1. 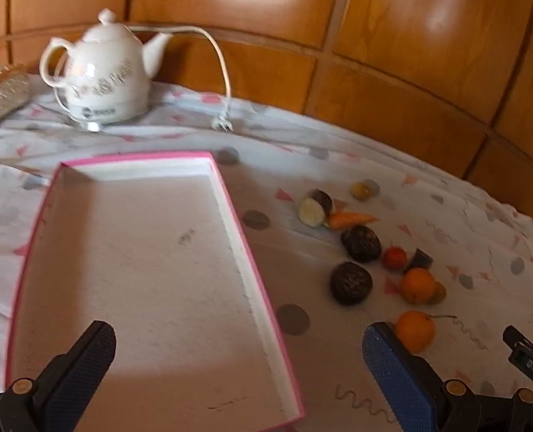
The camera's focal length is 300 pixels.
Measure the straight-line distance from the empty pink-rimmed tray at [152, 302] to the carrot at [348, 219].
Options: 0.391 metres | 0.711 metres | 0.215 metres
0.215 metres

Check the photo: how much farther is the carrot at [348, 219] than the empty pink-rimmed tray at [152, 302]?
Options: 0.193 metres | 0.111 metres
0.111 metres

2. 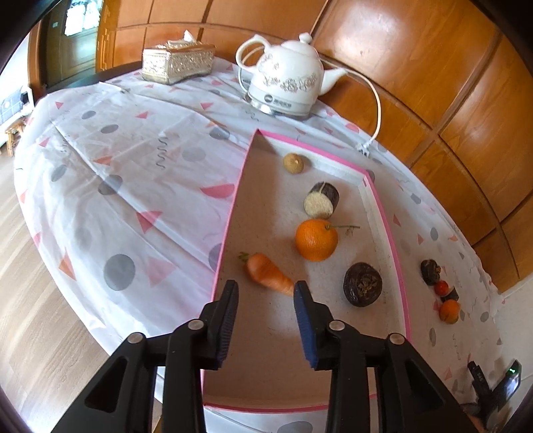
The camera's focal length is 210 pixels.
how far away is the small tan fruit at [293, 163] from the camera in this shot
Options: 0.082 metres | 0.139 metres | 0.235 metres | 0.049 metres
0.235 metres

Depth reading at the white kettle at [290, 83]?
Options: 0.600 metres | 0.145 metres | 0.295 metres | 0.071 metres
0.295 metres

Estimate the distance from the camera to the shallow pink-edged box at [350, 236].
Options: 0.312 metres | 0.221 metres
0.221 metres

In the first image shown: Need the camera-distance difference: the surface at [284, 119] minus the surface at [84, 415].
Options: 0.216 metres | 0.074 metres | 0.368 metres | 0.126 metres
0.368 metres

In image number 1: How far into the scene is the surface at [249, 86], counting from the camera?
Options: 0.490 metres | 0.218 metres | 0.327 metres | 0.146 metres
0.490 metres

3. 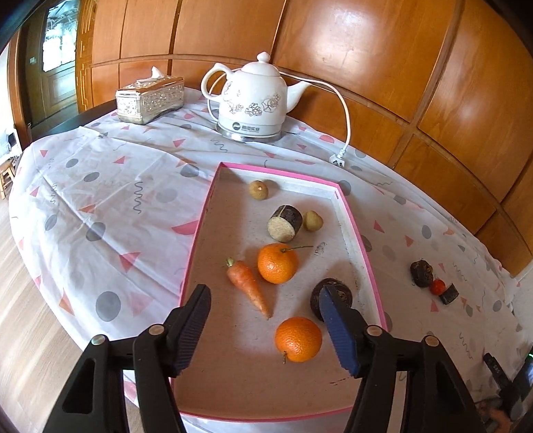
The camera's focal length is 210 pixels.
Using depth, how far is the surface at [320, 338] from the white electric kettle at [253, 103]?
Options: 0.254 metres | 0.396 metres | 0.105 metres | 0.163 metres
0.396 metres

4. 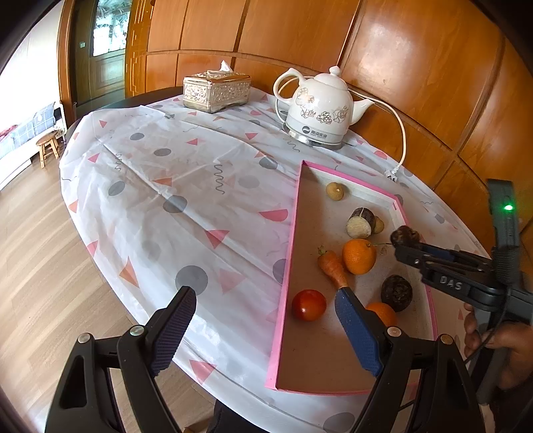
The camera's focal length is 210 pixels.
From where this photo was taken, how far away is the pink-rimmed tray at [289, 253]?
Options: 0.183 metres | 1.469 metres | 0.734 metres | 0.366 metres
0.183 metres

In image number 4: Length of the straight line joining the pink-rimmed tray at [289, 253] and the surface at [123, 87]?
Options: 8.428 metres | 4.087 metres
4.087 metres

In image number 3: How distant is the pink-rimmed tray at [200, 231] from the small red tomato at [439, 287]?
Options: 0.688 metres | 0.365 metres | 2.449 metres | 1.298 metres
0.365 metres

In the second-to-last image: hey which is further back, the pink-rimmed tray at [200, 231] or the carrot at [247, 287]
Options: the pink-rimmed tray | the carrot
the pink-rimmed tray

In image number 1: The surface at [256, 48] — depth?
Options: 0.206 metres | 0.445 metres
0.445 metres

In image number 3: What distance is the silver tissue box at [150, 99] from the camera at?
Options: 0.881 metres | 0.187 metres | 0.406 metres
0.406 metres

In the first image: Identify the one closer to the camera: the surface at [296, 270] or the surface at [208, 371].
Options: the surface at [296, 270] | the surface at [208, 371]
the surface at [208, 371]

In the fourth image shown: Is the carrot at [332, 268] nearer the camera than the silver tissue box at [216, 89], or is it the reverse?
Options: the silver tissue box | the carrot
the carrot

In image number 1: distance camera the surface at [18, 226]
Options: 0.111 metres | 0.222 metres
0.222 metres

